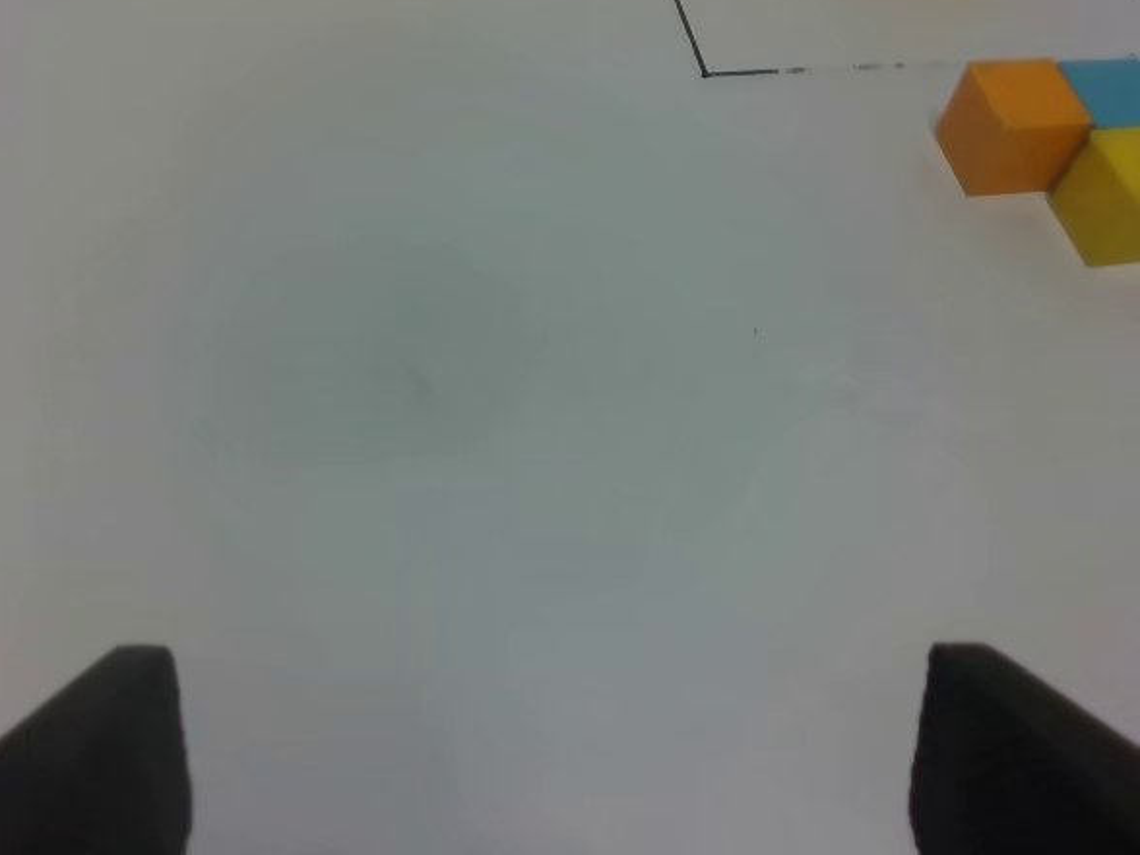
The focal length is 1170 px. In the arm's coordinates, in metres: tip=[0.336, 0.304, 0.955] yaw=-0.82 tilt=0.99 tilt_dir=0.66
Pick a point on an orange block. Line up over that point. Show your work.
Orange block: at (1014, 125)
Where the gripper would land: below the picture
Error right in the picture ≈ 0.215 m
Error up in the picture ≈ 0.302 m
Picture right, in the arm's axes = (cos(yaw), sin(yaw)) = (cos(-0.82), sin(-0.82)) = (0.682, -0.731)
Picture up, in the arm's axes = (-sin(yaw), cos(yaw)) = (0.731, 0.682)
Move = error right × picture right + error up × picture up = 0.215 × (0.682, -0.731) + 0.302 × (0.731, 0.682) = (0.367, 0.049) m
Goal = tip + move = (0.336, 0.304) + (0.367, 0.049) = (0.703, 0.353) m
Length of the move = √(0.367² + 0.049²) = 0.370 m
Lined up before the move (within 0.02 m)? 0.370 ≥ 0.02, so no
